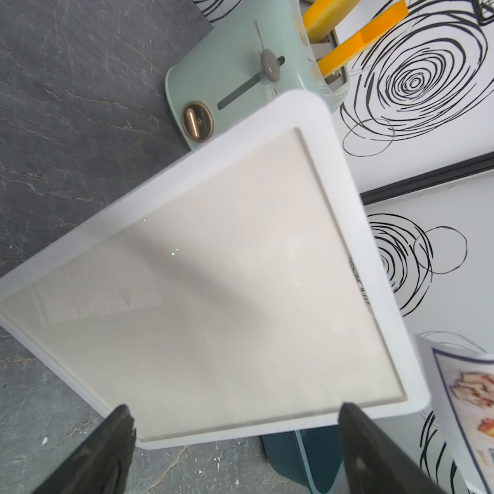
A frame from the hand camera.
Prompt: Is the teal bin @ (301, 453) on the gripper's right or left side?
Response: right

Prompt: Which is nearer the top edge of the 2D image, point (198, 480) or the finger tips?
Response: the finger tips

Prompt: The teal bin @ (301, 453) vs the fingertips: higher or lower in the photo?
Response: lower

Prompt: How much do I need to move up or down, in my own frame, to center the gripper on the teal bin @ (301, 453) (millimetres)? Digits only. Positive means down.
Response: 221

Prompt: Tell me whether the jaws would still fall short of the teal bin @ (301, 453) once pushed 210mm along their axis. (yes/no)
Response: no

